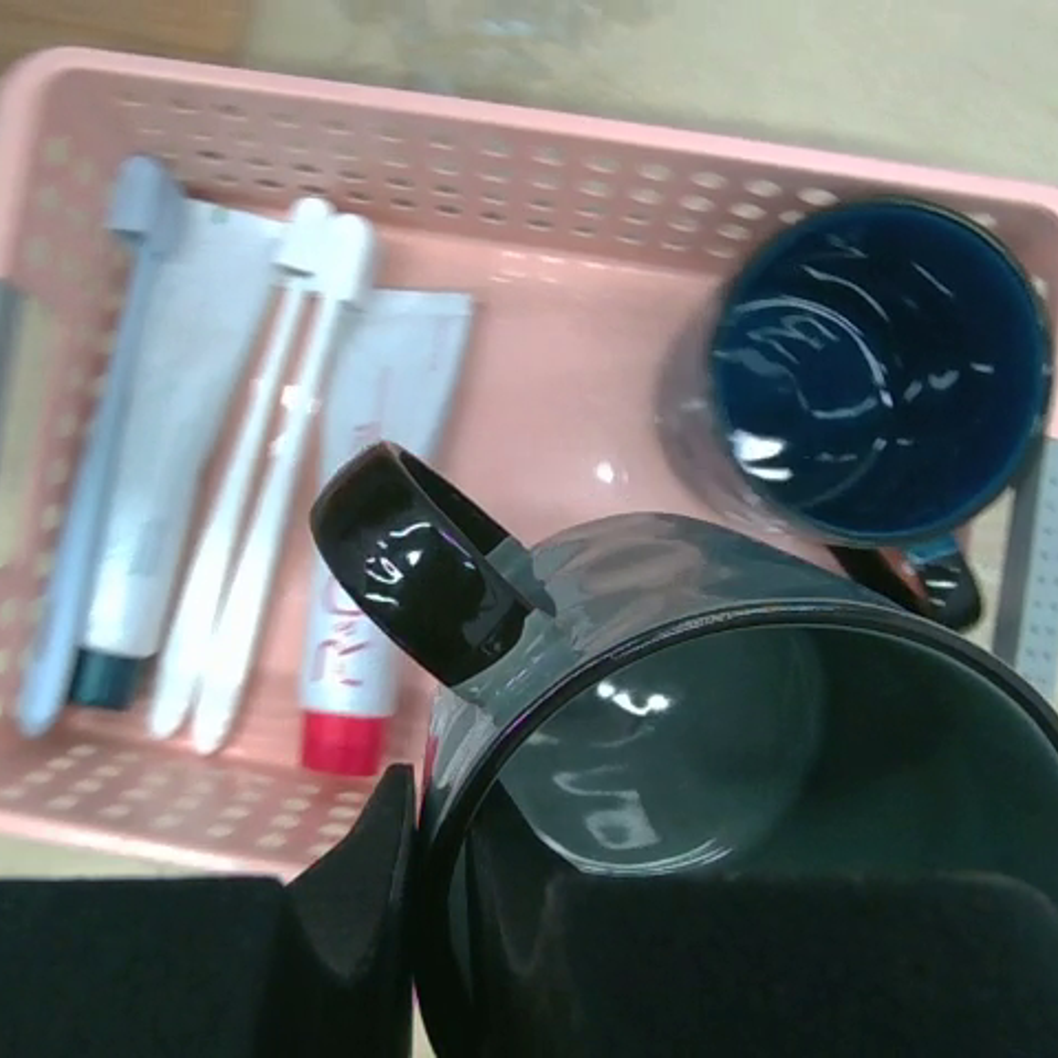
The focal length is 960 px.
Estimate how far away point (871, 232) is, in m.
0.253
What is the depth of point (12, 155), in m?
0.252
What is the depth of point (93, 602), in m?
0.299
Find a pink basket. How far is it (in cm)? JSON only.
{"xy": [583, 219], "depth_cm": 30.1}
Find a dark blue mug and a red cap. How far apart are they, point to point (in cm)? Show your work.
Dark blue mug: pixel (880, 351), depth ~ 31.1 cm
Red cap: pixel (342, 739), depth ~ 29.8 cm
Gap in the image plane ~ 21.3 cm
Depth gap = 31.1 - 29.8 = 1.3 cm
Straight-line distance = sqrt(gap in the image plane**2 + depth gap**2) = sqrt(21.3**2 + 1.3**2) = 21.3 cm
